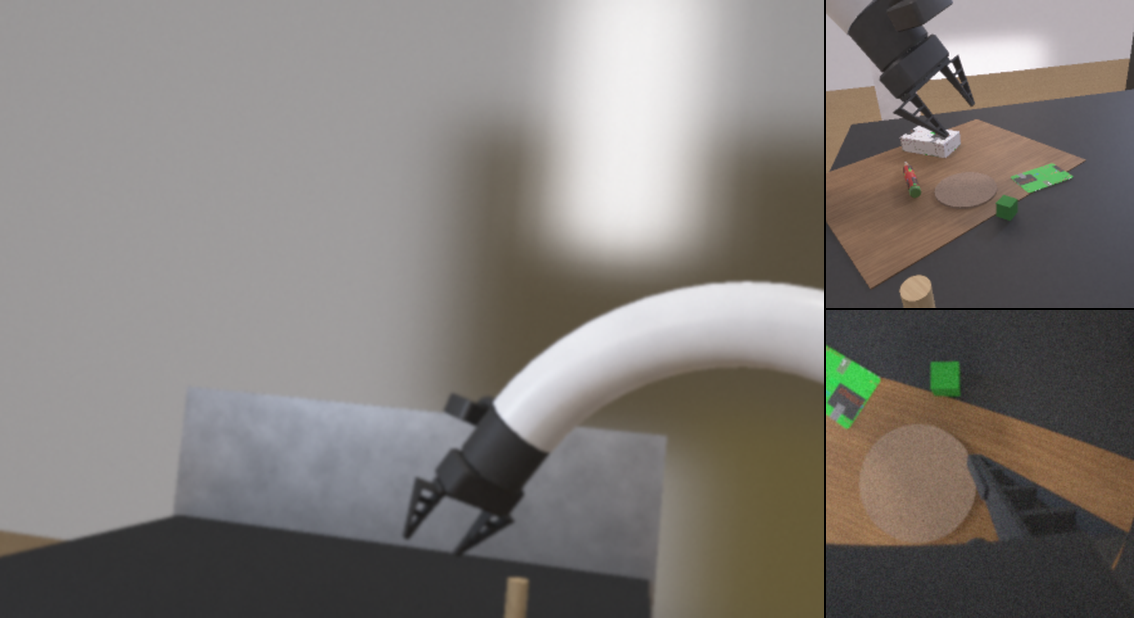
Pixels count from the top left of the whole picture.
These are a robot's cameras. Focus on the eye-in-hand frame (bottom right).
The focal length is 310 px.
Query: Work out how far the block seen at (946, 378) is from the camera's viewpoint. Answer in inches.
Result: Maybe 9.0 inches.
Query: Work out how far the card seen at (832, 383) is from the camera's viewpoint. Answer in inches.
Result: Maybe 9.8 inches.
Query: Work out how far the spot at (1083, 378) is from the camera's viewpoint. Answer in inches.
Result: Maybe 10.0 inches.
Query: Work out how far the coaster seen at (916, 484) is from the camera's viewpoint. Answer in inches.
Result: Maybe 9.6 inches.
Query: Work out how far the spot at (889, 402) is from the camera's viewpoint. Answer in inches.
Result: Maybe 9.8 inches.
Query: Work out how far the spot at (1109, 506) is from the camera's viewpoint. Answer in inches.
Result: Maybe 9.8 inches.
